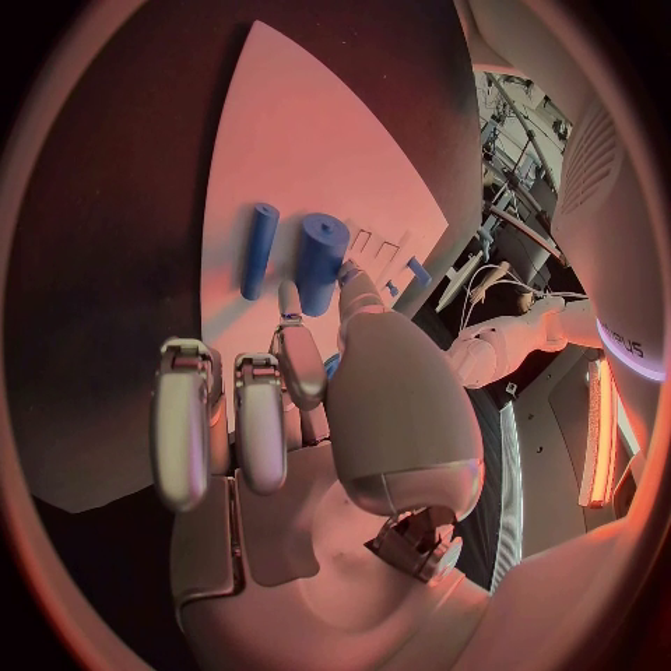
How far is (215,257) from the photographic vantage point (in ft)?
0.315

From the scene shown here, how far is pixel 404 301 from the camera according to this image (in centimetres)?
48.5

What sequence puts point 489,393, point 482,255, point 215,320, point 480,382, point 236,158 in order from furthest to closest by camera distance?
point 489,393
point 482,255
point 480,382
point 215,320
point 236,158

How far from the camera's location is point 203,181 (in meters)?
0.068

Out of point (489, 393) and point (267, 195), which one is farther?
point (489, 393)

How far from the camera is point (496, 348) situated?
320 mm

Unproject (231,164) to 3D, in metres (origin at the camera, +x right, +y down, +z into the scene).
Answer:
(-0.048, -0.066, 0.069)

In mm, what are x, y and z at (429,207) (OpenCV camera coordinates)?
(138, -142, 219)

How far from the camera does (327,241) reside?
0.110 metres

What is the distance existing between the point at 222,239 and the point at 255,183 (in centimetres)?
3.1

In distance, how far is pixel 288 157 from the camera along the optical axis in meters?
0.084

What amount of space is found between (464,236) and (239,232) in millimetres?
643

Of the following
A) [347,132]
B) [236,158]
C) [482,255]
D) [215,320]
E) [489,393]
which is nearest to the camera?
[236,158]

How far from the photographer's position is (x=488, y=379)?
32.8 centimetres

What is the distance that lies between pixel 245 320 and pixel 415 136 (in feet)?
0.656

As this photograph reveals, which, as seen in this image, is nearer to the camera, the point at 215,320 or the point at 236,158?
the point at 236,158

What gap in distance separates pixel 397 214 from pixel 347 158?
0.101 m

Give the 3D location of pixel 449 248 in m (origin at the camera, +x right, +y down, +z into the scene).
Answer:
(0.323, -0.190, 0.433)

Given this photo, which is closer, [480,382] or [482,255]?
[480,382]

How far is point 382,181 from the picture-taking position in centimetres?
13.8

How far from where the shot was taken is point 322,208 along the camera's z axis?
123 millimetres

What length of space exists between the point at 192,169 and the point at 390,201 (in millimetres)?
167

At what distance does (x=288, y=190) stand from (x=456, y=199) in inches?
12.59
